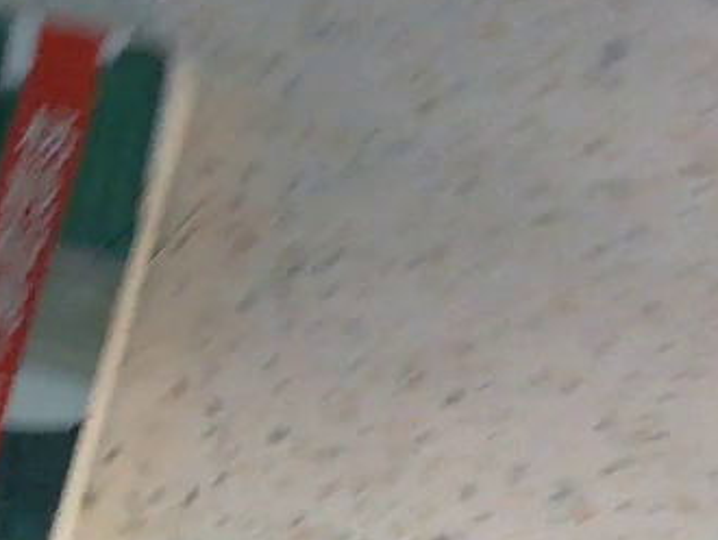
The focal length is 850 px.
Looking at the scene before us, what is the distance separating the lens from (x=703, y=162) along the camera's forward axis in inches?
6.84

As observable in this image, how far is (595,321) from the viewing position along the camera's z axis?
17.0 cm

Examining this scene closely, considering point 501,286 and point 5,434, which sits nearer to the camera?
point 5,434

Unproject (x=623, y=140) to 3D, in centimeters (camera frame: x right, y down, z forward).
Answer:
(5.4, -2.6, 17.1)

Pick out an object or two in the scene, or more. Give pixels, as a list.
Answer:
- red band [7, 292]

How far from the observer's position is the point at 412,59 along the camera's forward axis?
164mm

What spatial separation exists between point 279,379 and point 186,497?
0.091ft

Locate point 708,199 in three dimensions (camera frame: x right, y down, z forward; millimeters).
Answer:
(73, -15, 174)

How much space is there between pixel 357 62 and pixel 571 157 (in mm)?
47

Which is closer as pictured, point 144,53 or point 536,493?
point 144,53

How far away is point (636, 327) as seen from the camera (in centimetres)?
17.2

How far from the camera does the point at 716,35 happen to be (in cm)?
17.4

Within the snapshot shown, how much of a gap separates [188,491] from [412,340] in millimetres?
51

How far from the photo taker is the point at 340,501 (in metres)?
0.163

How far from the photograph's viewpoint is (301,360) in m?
0.162

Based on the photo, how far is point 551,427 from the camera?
169mm
